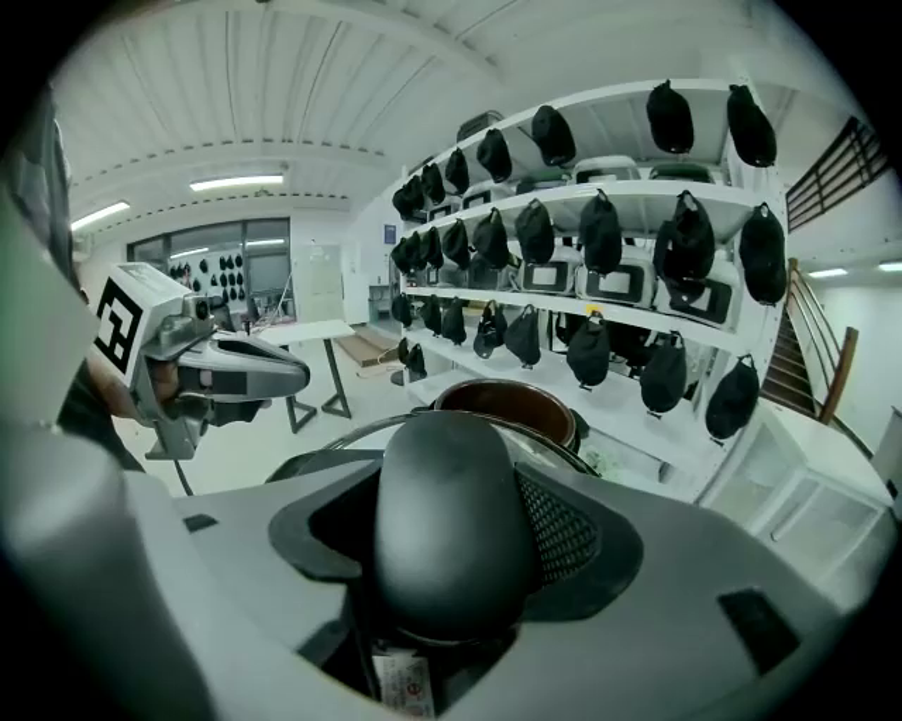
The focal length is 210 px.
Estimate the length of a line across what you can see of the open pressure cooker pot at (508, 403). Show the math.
Actual size ~ 22.3 cm
Edge pixels: (451, 387), (577, 425)
Apparent size = sqrt((577 - 451)**2 + (425 - 387)**2) = 132 px
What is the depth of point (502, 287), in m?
1.113
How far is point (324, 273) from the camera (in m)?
3.550
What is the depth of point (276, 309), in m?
3.537
